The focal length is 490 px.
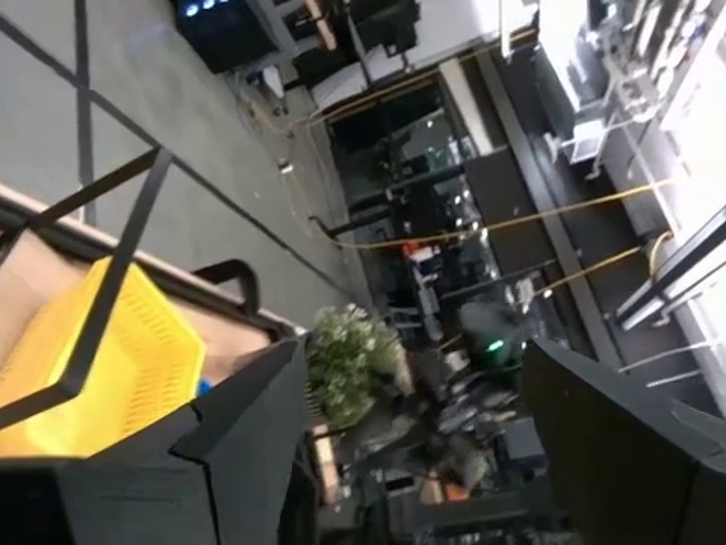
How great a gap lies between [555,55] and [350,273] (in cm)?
277.6

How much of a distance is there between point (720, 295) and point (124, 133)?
437.8 cm

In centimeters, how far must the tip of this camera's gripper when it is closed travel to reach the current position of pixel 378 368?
55.3

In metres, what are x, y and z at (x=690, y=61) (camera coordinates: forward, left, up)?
(3.131, -2.124, 1.368)

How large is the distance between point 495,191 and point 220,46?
280.0 cm

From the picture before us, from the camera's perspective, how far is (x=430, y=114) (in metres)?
4.944

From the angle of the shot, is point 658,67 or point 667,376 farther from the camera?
point 667,376

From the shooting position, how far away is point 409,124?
4971 millimetres

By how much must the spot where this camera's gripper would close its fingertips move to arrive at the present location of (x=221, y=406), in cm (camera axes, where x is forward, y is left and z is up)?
(-3.6, 3.3, 0.0)

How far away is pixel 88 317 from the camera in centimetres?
20.3

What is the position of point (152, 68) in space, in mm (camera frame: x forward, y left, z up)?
(2645, 1134, 1094)

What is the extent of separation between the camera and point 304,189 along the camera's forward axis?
15.029ft

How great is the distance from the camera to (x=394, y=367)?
0.667 meters

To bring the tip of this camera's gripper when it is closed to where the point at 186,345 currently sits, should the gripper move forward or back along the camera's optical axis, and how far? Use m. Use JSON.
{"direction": "forward", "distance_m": 0.296}

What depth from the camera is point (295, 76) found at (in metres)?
4.501

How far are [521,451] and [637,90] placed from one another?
2.842 m

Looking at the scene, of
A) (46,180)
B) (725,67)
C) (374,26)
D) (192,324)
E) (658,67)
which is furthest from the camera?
(374,26)

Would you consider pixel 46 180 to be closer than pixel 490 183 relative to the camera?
Yes

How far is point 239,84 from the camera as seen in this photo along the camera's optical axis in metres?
3.813

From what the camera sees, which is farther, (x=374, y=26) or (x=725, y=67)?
(x=374, y=26)

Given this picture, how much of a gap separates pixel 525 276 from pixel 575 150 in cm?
132.1

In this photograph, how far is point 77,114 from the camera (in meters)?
1.930

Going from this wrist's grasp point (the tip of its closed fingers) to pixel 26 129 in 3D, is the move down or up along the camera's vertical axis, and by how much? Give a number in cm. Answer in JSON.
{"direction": "up", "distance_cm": 50.1}

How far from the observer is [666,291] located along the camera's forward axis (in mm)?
3212

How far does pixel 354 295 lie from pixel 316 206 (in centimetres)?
94.4

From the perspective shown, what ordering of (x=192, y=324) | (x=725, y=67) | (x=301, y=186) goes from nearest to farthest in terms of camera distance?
1. (x=192, y=324)
2. (x=725, y=67)
3. (x=301, y=186)

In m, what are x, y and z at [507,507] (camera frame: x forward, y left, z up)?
(0.706, -0.211, -0.344)
